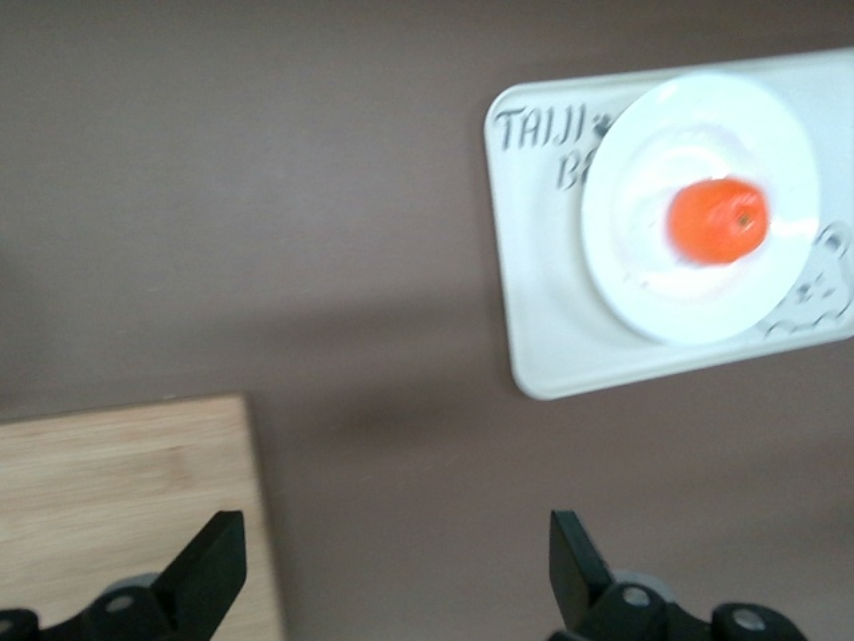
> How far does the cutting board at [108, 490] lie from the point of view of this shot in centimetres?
40.2cm
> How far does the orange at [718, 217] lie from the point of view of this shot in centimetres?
43.2cm
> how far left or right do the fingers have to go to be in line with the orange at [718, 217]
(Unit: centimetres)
right 25.2cm
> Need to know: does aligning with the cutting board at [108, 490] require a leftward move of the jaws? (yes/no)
yes
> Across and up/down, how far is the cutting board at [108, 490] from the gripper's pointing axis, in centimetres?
left 24.3cm; down 8.7cm
